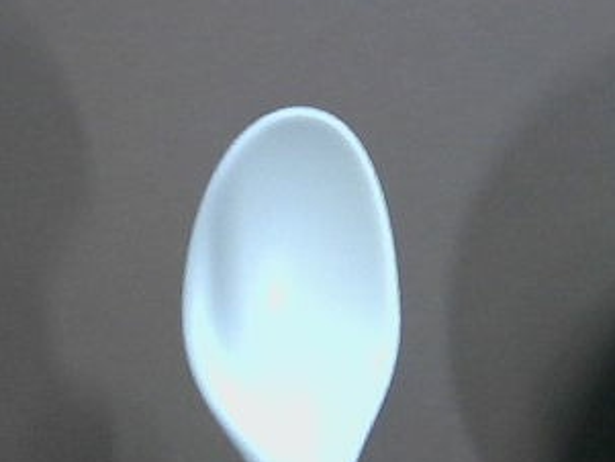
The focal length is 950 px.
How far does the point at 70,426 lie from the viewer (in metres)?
0.22

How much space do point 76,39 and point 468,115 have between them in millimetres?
100

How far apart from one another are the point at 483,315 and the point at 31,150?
0.393 ft

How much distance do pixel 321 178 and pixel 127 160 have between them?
0.247 ft

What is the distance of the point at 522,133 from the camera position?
9.82 inches

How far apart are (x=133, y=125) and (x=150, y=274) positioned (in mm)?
36

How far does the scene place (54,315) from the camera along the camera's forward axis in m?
0.22

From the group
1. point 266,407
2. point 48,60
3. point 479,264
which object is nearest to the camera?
point 266,407

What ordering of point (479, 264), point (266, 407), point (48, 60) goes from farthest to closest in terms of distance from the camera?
1. point (479, 264)
2. point (48, 60)
3. point (266, 407)

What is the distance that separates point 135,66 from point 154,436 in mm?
88

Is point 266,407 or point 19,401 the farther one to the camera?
point 19,401

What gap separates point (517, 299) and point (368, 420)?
4.35 inches

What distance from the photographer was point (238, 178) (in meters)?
0.16

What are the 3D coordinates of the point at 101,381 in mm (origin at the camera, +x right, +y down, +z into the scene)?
(-49, 35, 224)

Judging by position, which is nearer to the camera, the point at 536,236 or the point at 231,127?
the point at 231,127

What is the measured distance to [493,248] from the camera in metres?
0.25

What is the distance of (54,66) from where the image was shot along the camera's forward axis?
21.8cm

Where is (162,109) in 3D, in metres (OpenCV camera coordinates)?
(-0.035, -0.029, 0.225)

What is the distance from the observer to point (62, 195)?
0.22 metres

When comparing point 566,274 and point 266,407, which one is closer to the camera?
point 266,407

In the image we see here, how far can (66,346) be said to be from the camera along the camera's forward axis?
221 millimetres

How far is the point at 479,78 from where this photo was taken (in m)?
0.25

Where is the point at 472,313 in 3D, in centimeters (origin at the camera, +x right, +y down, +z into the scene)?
(4.2, 2.1, 24.7)
